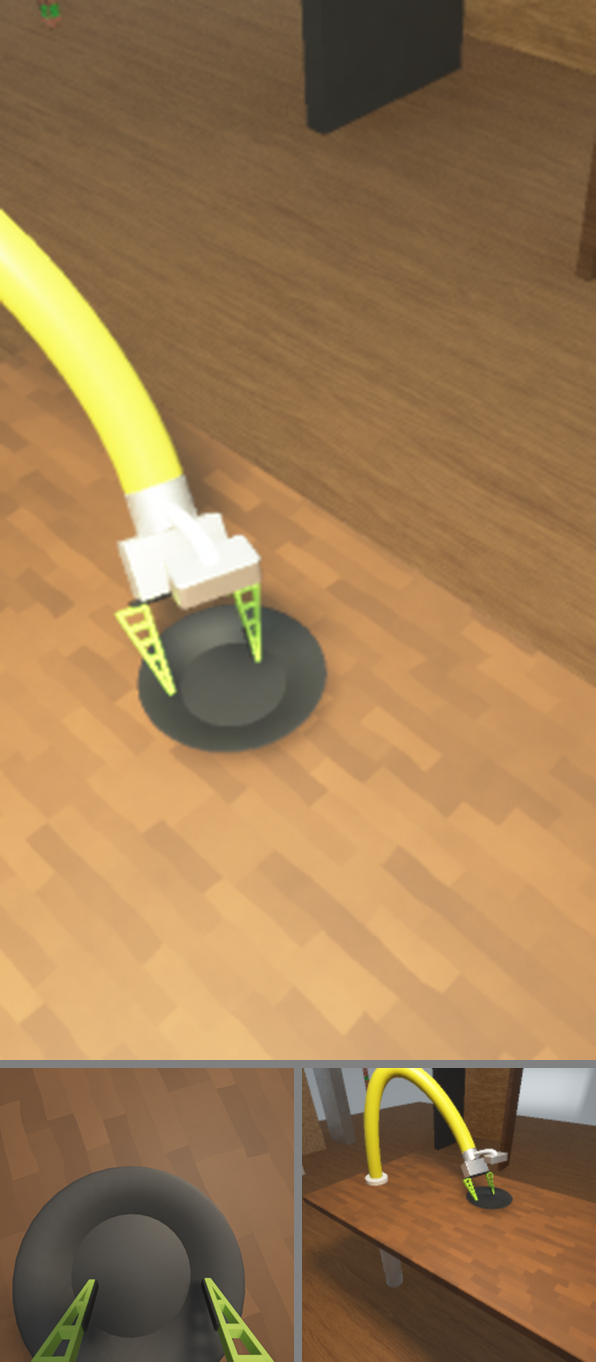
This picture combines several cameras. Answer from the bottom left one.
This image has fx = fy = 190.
How far from the plate @ (133,1265) is the spot at (43,1203)? Give it in millimetres. Tell me briefly. Around 92 mm.
how about the plate @ (133,1265), is it farther than 70 mm from the camera yes
Quick one: depth of the spot at (216,1127)? Give it in millimetres. Tell me briefly. I'd say 172 mm.
In this picture, how far from the camera is the spot at (247,1104)? Give it in millimetres. Tell me briefly. Roughly 176 mm.
How far from the camera would you say the spot at (39,1198) is? Give it in millimetres. Tell me briefly. Depth: 159 mm.
What's the depth to the spot at (282,1075)? Give it in millimetres. Tell me briefly. 182 mm from the camera.
